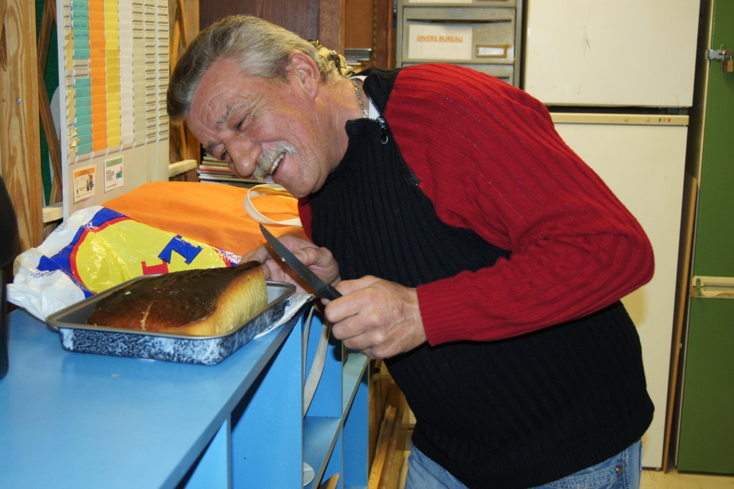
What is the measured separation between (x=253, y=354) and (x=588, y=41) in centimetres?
204

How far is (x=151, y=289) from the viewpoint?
3.10ft

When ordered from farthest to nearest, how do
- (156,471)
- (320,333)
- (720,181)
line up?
(720,181)
(320,333)
(156,471)

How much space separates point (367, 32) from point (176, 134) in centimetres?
109

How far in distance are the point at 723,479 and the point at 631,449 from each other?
1967 mm

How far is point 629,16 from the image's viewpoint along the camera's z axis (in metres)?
2.43

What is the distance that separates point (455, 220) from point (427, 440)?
492 mm

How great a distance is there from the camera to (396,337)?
36.9 inches

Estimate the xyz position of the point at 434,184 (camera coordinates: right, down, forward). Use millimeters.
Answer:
(102, -90, 1040)

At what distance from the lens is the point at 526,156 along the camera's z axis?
915 mm

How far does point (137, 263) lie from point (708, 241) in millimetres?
2117

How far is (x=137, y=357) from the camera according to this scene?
33.3 inches

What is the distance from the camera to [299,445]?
1.07 m

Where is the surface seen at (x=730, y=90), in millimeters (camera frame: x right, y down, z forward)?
(1286, -543, 2422)

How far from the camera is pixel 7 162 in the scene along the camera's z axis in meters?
1.20

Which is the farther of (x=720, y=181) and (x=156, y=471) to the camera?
(x=720, y=181)

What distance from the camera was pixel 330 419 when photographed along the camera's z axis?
5.05ft

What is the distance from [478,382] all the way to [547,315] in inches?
9.1

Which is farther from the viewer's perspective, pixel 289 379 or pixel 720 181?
pixel 720 181

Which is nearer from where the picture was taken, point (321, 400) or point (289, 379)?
point (289, 379)

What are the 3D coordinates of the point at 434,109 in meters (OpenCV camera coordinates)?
(0.10, -0.20, 1.01)

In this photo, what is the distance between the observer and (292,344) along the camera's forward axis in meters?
1.07

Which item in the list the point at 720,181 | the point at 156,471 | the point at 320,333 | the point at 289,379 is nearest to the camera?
the point at 156,471
